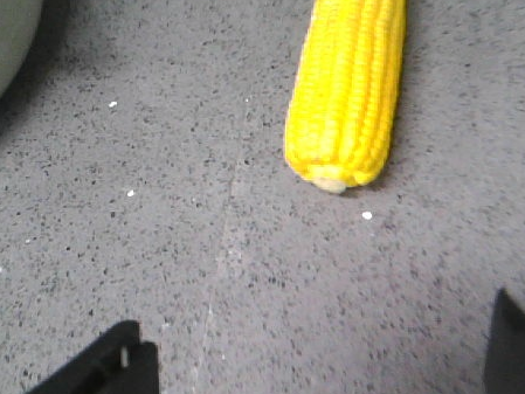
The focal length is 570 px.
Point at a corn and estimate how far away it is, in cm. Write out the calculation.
Pixel: (352, 62)
Opposite edges: (301, 50), (402, 69)
Apparent size = √((402 - 301)² + (69 - 50)²) = 103 px
Actual size ≈ 5.1 cm
Depth = focal length · actual size / apparent size = 570 · 5.1 / 103 = 28.2 cm
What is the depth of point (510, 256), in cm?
27.6
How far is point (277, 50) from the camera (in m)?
0.336
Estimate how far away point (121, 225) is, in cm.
30.6
